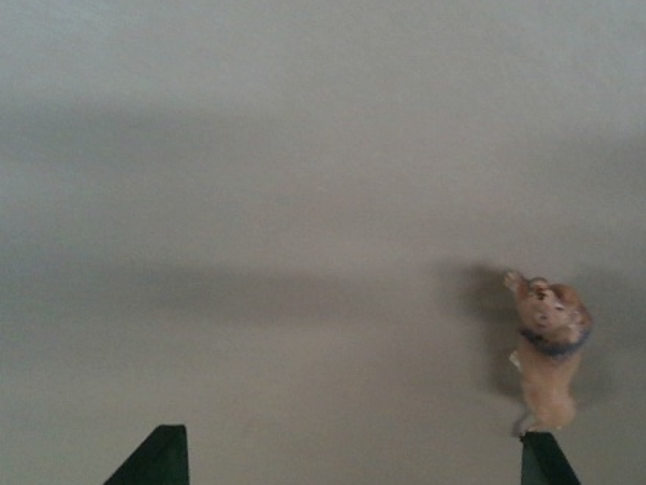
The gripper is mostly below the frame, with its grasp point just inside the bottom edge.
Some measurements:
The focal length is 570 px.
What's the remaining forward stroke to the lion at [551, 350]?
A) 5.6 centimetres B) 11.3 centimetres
B)
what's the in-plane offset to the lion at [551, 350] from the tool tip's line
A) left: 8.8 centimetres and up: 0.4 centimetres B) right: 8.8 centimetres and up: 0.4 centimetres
B)
